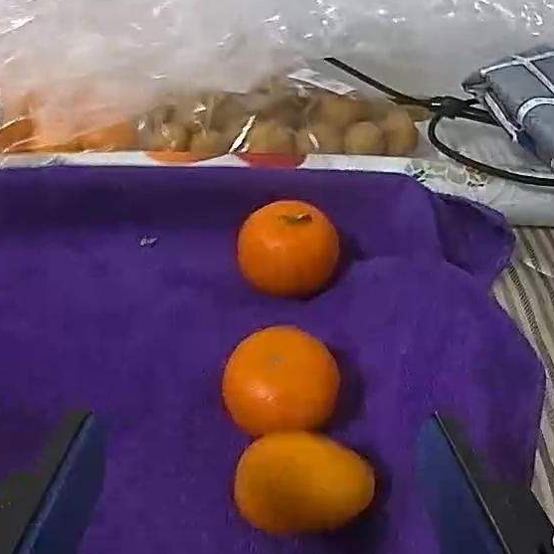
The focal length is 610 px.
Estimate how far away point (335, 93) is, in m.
0.344
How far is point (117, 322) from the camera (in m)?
0.250
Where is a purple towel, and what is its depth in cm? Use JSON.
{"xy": [47, 289], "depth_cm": 26.5}
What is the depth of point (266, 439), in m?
0.178
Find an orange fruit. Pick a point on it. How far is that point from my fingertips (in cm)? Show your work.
Where the fingertips would meet: pixel (265, 433), depth ≈ 12.9 cm
Orange fruit: pixel (278, 379), depth ≈ 19.5 cm
Ahead = object depth - fingertip depth = 19.5 - 12.9 = 6.6 cm
Right of the fingertips ≈ 0.5 cm
Down from the fingertips ≈ 0.0 cm
Straight-line distance = √(ahead² + right² + down²) = √(6.6² + 0.5² + 0.0²) = 6.6 cm
